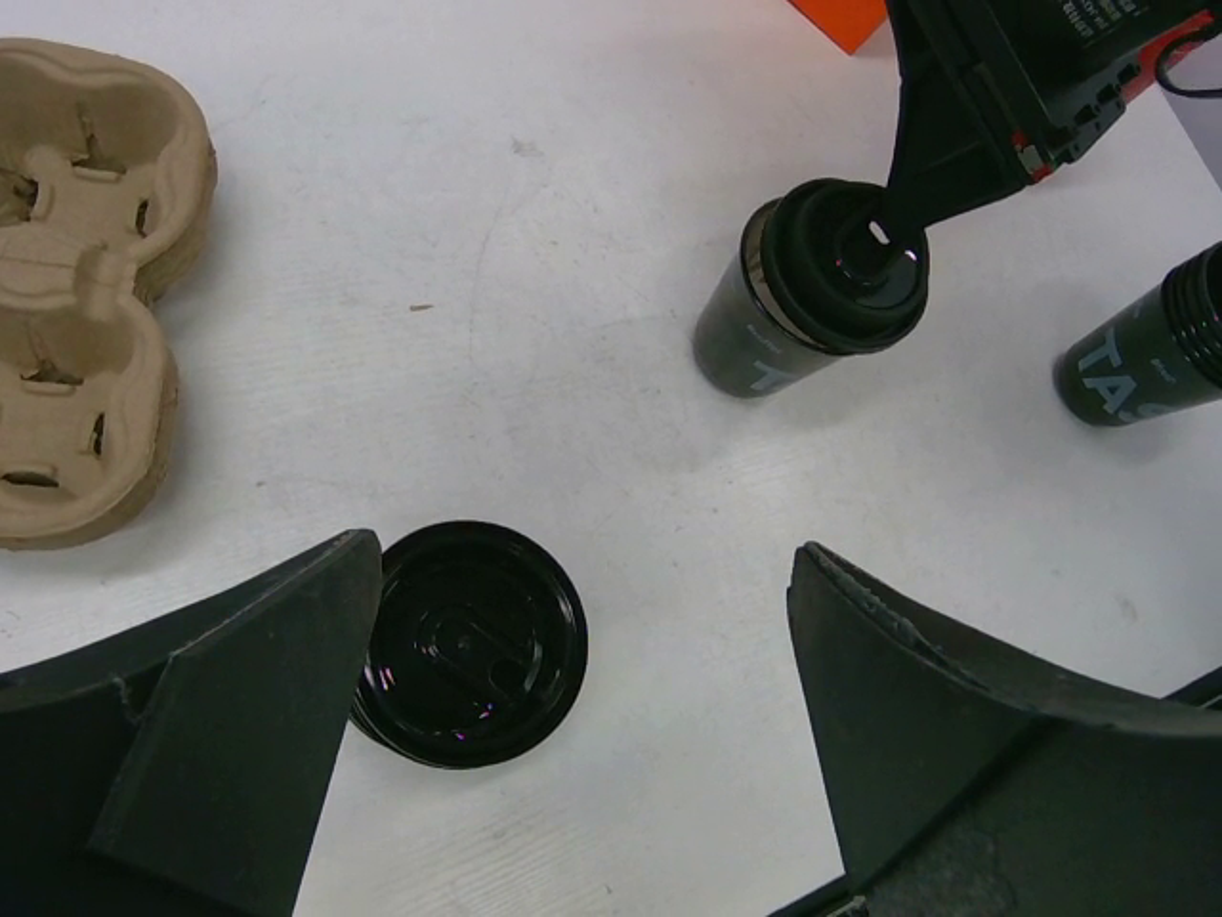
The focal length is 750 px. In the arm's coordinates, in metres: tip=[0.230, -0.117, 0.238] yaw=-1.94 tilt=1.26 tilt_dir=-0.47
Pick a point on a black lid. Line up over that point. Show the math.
Black lid: pixel (472, 677)
Going straight down, the gripper lands at: (480, 644)
Error right in the image: about -0.003 m
Error up in the image: about -0.013 m
Image right, in the arm's axes = (cos(yaw), sin(yaw)) = (cos(-1.94), sin(-1.94)) = (-0.361, -0.933)
Image up, in the arm's axes = (-sin(yaw), cos(yaw)) = (0.933, -0.361)
Move = error right * image right + error up * image up = -0.003 * (-0.361, -0.933) + (-0.013) * (0.933, -0.361) = (-0.011, 0.007) m
Goal = tip + move = (0.230, -0.117) + (-0.011, 0.007) = (0.219, -0.110) m
Distance to move = sqrt((-0.011)^2 + 0.007^2) = 0.013 m
Already lined up (within 0.02 m)? 0.013 < 0.02, so yes
